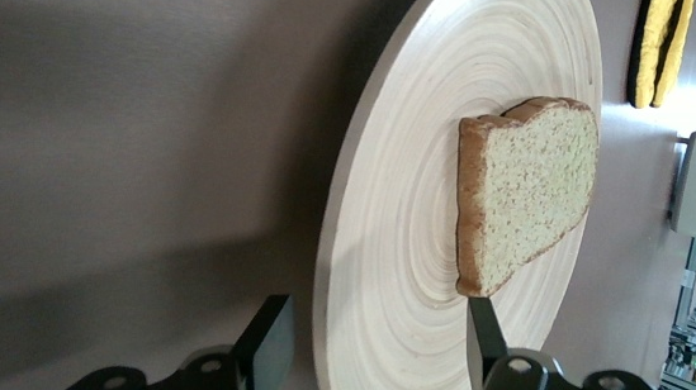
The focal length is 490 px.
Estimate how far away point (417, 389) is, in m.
0.280
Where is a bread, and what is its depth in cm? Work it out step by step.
Pixel: (528, 160)
Edges: (525, 262), (529, 100)
Size in the image = sqrt((529 - 525)^2 + (262 - 100)^2) = 162 px
Actual size ≈ 11.3 cm
Distance from the camera = focal length * actual size / size in the image = 490 * 11.3 / 162 = 34.2 cm
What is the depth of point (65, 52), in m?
0.133
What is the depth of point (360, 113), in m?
0.172
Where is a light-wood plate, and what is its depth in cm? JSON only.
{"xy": [500, 33], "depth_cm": 28.2}
